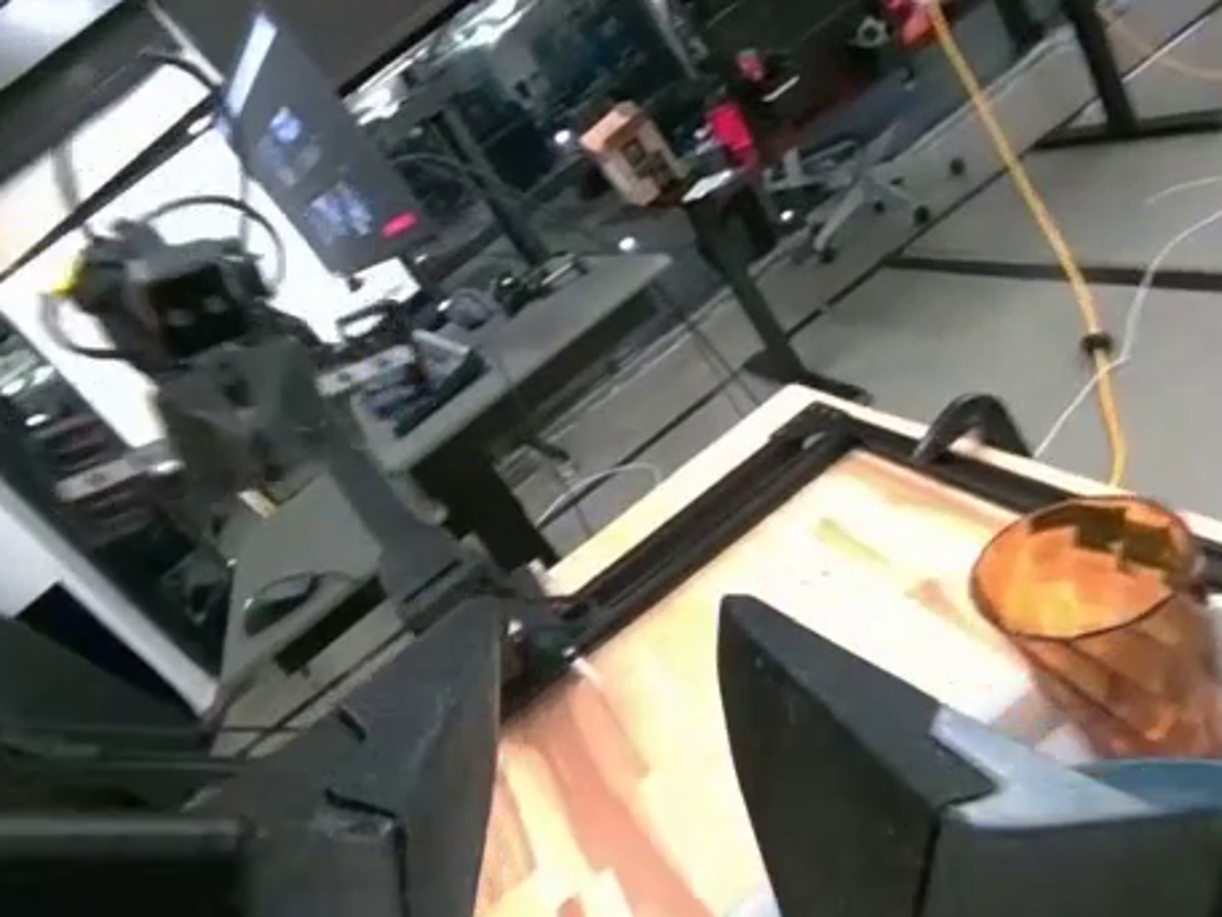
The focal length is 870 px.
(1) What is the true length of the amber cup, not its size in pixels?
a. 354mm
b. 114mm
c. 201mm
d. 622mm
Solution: b
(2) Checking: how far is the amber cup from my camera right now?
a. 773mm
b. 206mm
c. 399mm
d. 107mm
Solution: c
